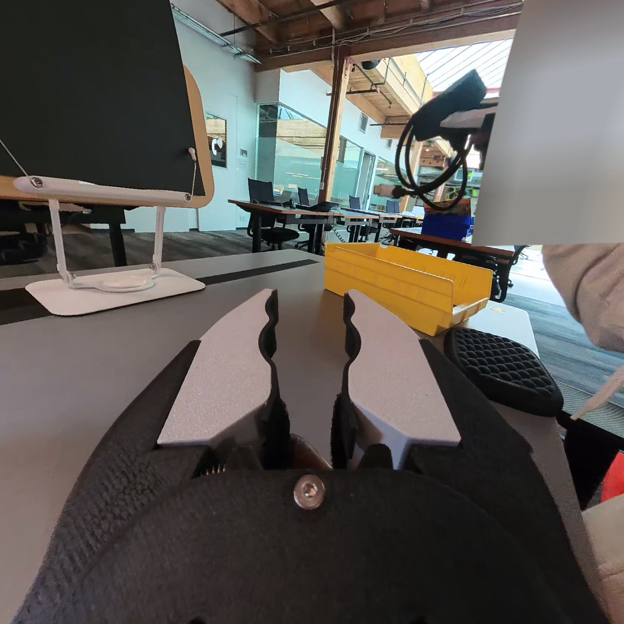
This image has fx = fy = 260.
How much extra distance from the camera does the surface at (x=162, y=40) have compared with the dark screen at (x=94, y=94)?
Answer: ~6.6 centimeters
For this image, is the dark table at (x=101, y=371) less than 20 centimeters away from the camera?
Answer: no
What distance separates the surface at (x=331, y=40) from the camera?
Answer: ~404.1 centimeters
